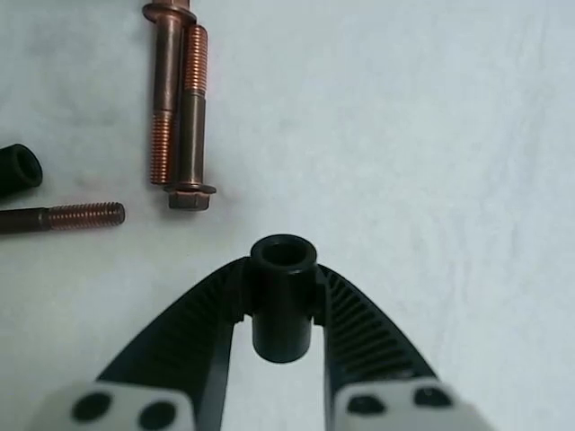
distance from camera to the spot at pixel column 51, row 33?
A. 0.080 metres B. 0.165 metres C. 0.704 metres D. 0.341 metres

B. 0.165 metres

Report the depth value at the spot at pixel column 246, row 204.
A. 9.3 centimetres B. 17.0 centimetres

B. 17.0 centimetres

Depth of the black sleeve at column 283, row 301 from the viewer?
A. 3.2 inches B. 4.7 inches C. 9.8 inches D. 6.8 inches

B. 4.7 inches

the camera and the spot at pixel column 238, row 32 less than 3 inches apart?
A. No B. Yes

A. No

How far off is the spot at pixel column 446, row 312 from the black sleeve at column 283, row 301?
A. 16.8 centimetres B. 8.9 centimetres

B. 8.9 centimetres

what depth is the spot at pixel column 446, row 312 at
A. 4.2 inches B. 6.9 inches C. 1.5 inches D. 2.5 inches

B. 6.9 inches

